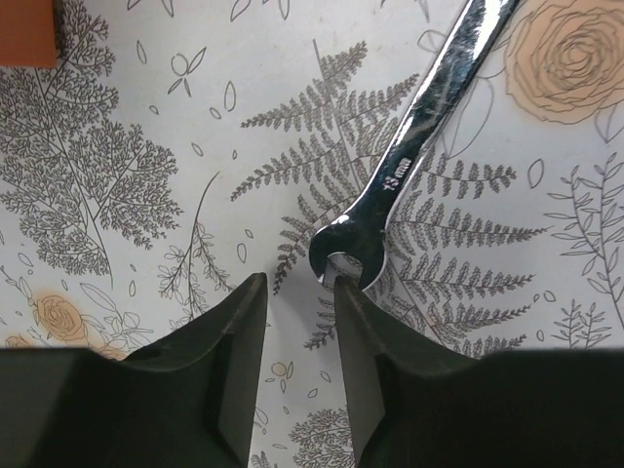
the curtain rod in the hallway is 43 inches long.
How much reach is still needed along the approach axis to get level with the wrench at [418, 127] in inches? Number only.
Answer: 1.0
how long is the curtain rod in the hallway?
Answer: the curtain rod in the hallway is 43 inches long.
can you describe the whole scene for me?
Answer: a shiny silver wrench lies diagonally on a light surface covered in dark fern and leaf drawings, with some tan flowers. two black gripper fingers reach in from the bottom, close to the open end of the wrench. part of an orange object pokes in at the top left corner.
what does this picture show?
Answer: a shiny metal wrench lying on a pale surface printed with ferns and flowers, with dark gripper fingers at the bottom of the view.
Which direction and how far sideways to align the fingertips with the wrench at [418, 127] in inches? Number only. Use signs: + is right.
Answer: 1.5
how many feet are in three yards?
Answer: there are 9 feet in three yards.
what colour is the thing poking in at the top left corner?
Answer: orange
